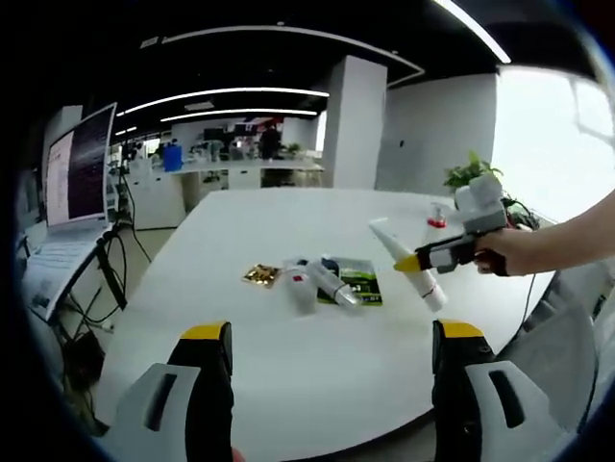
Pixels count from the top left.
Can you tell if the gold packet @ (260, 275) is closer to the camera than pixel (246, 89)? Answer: yes
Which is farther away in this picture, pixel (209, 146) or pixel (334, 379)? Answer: pixel (209, 146)
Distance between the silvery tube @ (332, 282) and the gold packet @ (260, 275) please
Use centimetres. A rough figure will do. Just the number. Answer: 15
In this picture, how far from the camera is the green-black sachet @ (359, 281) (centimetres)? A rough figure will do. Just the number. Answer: 40
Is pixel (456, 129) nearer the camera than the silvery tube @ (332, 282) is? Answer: no
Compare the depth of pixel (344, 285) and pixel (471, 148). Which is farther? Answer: pixel (471, 148)
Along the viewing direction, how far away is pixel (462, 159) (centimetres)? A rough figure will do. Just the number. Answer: 202
